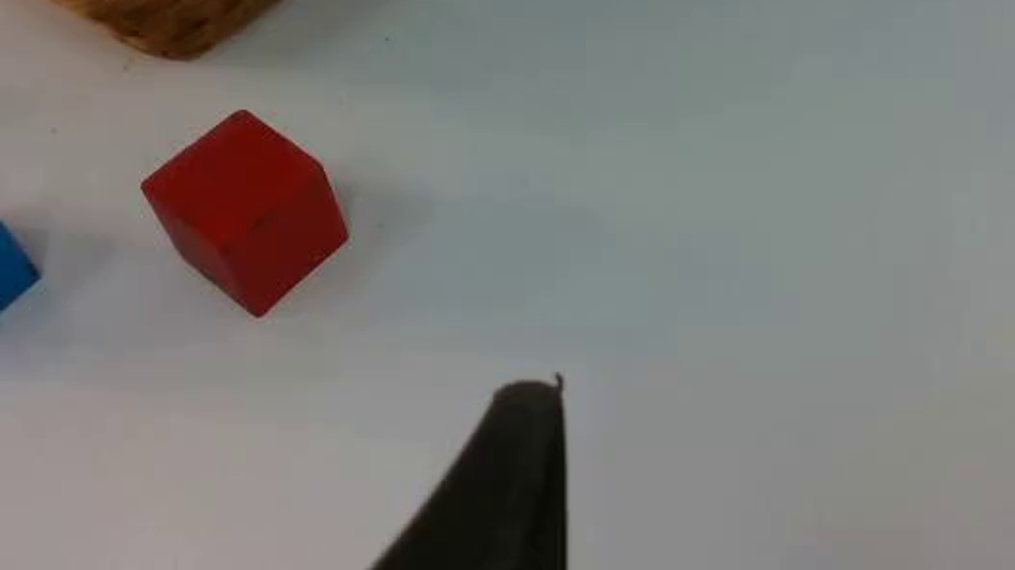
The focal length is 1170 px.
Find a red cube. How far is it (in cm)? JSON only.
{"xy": [245, 205], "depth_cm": 43.2}
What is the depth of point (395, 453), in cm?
41.8
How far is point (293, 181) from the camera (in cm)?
43.8
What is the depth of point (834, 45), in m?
0.54
